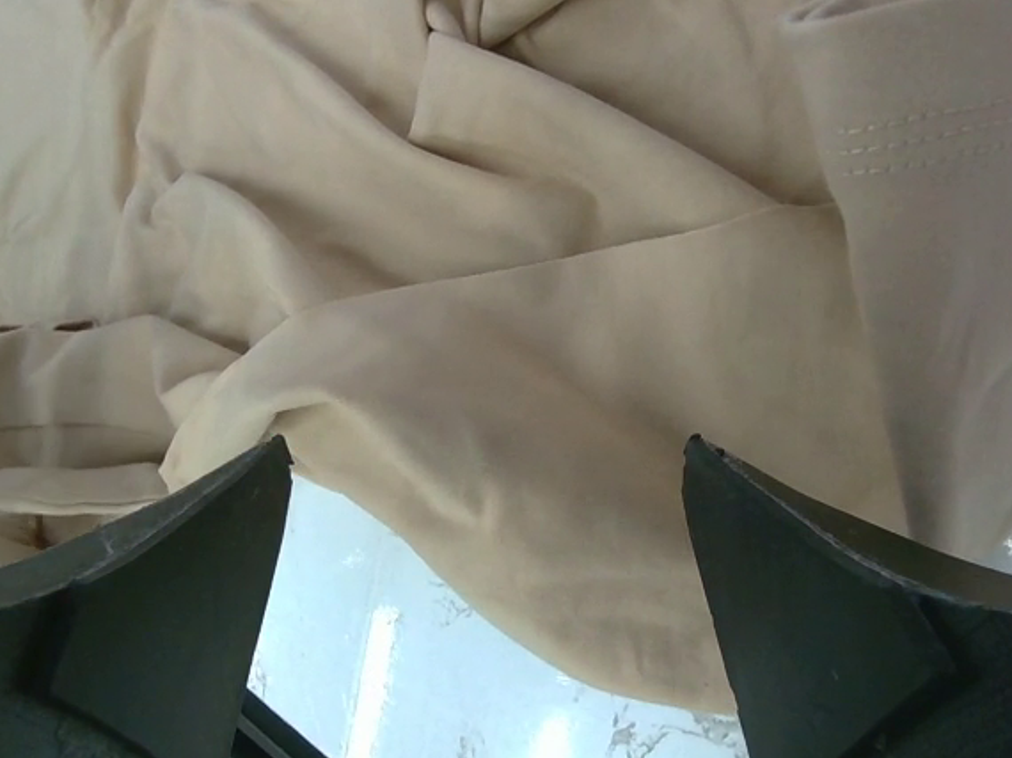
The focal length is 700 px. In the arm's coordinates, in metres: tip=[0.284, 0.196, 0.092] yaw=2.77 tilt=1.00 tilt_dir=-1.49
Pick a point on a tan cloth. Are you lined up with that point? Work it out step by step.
Tan cloth: at (499, 254)
Going straight down, the gripper lands at: (583, 439)
Error right in the image ≈ -0.046 m
Error up in the image ≈ 0.058 m
Image right, in the arm's axes = (cos(yaw), sin(yaw)) = (cos(2.77), sin(2.77)) = (-0.932, 0.363)
Image up, in the arm's axes = (-sin(yaw), cos(yaw)) = (-0.363, -0.932)
Move = error right * image right + error up * image up = -0.046 * (-0.932, 0.363) + 0.058 * (-0.363, -0.932) = (0.022, -0.071) m
Target = tip + move = (0.284, 0.196) + (0.022, -0.071) = (0.306, 0.125) m
Distance to move = sqrt(0.022^2 + (-0.071)^2) = 0.074 m
Lined up (within 0.02 m)? 0.074 >= 0.02, so no
